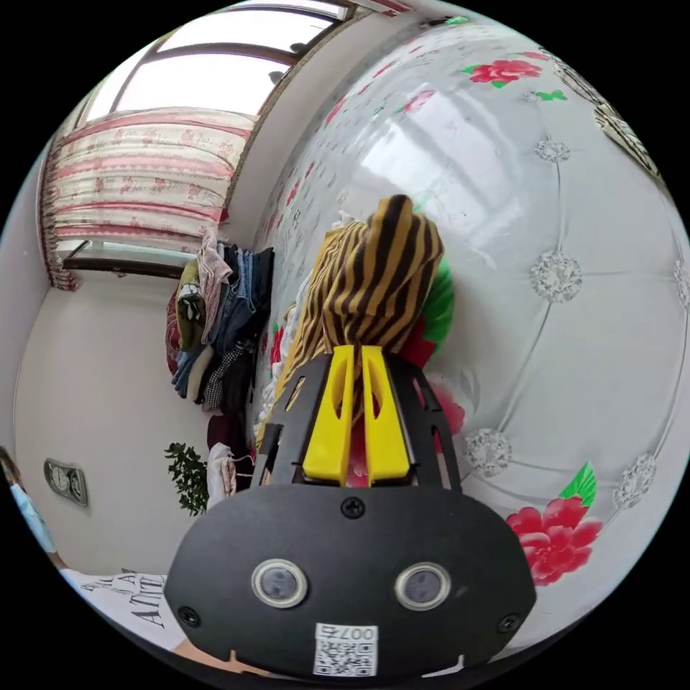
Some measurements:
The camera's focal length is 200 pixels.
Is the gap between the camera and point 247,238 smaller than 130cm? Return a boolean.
false

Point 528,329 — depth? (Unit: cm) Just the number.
13.1

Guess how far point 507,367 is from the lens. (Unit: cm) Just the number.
14.4

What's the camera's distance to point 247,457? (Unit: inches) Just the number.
39.9

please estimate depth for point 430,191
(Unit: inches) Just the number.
9.1

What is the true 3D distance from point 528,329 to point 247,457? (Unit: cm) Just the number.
130.6

